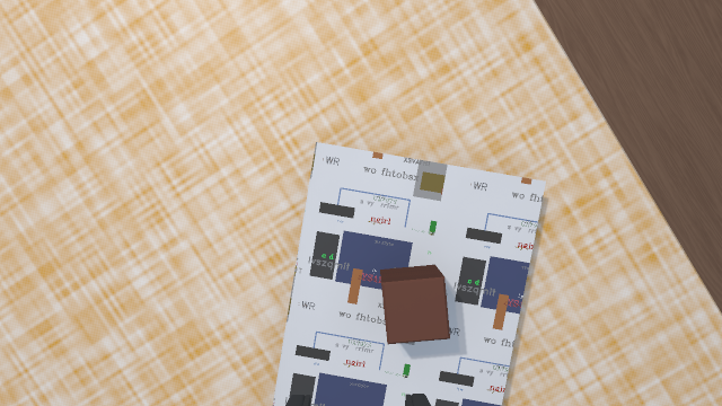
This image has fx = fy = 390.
Question: Straight-line distance, the block at (414, 305) to the spot at pixel (390, 133)? Don't use digits.
Answer: one hundred five millimetres

Question: How far does the camera sit from the block at (414, 305)? Don't use digits.
Answer: one hundred ninety-nine millimetres

Question: Could you estimate how far the book at (398, 230) is from the camera? Don't use digits.
Answer: two hundred twenty-nine millimetres

Question: I'd like to know the distance between the spot at pixel (702, 152) and the book at (398, 230). Don't use digits.
Answer: one thousand one hundred one millimetres

Question: What depth would a depth sensor at the camera report for the spot at pixel (106, 157)? Don't use digits.
Answer: two hundred forty-eight millimetres

Question: Along the viewing direction, how far away is the spot at pixel (10, 297)? Don't use digits.
Answer: two hundred fifty-five millimetres

Question: Could you tell me how far apart the spot at pixel (106, 157) and the spot at pixel (229, 128) really are? Don't use digits.
Answer: eighty-one millimetres

